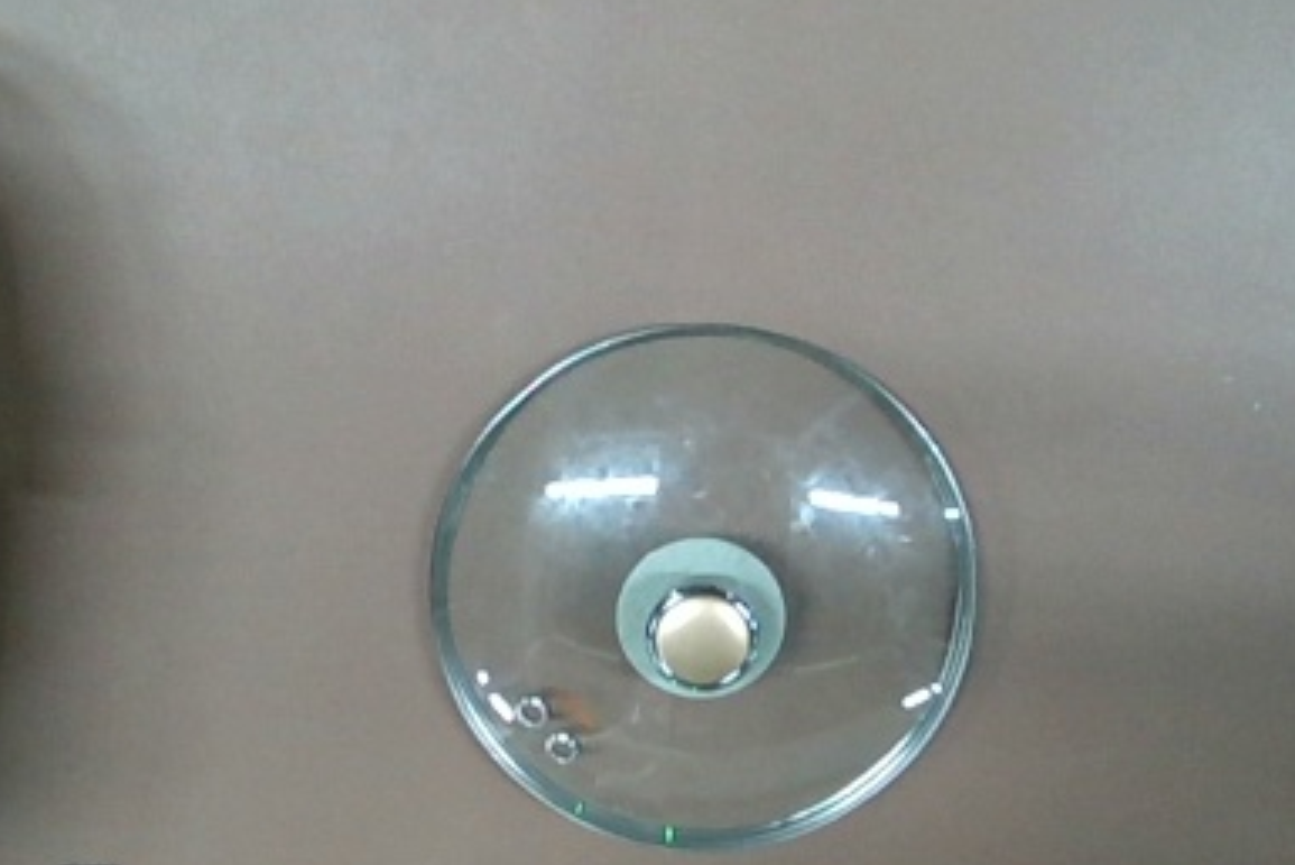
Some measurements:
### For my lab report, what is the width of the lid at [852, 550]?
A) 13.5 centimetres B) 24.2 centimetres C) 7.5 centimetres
B)

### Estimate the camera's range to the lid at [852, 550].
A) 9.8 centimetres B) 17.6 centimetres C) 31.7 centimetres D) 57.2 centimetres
D)

